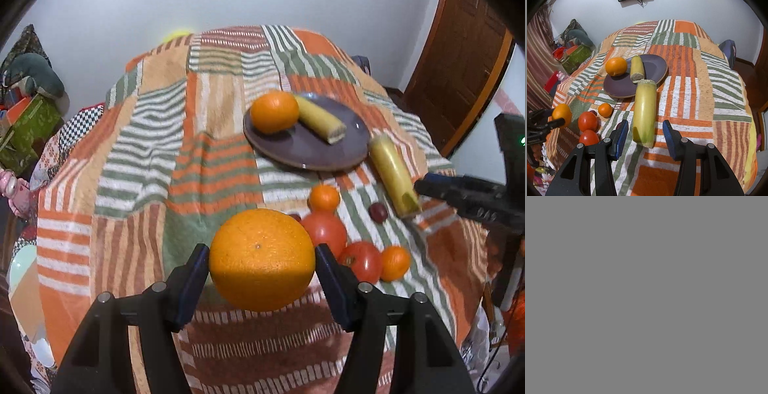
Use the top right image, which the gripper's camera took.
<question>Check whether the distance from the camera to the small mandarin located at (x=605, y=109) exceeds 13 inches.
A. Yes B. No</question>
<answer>B</answer>
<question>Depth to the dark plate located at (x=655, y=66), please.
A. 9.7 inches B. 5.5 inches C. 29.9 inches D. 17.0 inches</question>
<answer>A</answer>
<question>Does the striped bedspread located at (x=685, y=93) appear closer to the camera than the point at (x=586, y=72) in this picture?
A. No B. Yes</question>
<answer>B</answer>
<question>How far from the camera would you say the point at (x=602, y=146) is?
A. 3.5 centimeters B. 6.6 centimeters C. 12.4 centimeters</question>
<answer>B</answer>
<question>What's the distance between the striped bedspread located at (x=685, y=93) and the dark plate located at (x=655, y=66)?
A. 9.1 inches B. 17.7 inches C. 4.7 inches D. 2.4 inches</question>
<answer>C</answer>
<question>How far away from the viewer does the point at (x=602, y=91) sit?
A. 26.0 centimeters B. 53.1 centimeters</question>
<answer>A</answer>
